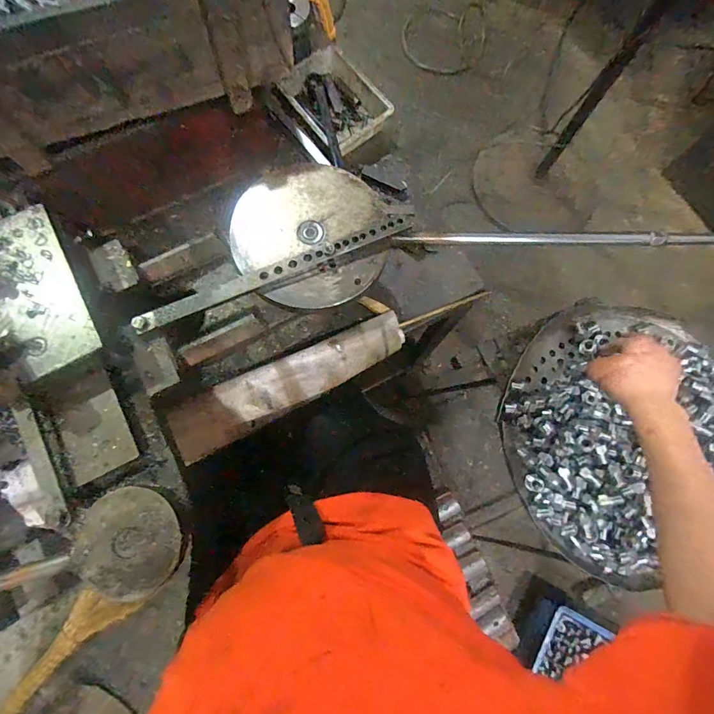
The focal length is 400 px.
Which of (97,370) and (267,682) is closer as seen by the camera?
(267,682)

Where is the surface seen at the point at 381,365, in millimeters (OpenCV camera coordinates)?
(39, 14, 633)

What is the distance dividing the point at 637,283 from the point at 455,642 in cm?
165.1

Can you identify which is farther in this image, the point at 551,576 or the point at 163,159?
the point at 551,576

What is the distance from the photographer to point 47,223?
0.42 metres

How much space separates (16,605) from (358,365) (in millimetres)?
582

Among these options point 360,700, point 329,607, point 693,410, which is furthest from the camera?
point 693,410

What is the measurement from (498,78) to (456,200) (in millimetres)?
428

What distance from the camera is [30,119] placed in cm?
42.0

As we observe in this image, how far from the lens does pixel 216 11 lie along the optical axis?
0.40 metres

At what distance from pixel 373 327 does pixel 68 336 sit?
0.36 metres

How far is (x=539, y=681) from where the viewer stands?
0.709 ft

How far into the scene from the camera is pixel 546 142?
138.8cm

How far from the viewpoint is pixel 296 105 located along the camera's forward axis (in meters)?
0.64

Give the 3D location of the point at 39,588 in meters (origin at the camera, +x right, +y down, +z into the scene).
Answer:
(-0.456, 0.332, 0.569)

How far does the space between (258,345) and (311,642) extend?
0.41m

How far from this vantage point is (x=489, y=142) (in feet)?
4.83

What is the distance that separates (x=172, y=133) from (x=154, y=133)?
0.087 ft

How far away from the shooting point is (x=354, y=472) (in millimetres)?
616

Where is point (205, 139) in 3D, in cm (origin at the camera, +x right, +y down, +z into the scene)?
(-22.0, -31.7, 57.8)

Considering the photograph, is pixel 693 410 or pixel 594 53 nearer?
pixel 693 410

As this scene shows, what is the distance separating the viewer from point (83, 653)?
114.4 centimetres

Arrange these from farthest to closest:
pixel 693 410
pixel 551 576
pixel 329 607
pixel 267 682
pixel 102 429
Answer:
pixel 551 576, pixel 693 410, pixel 102 429, pixel 329 607, pixel 267 682
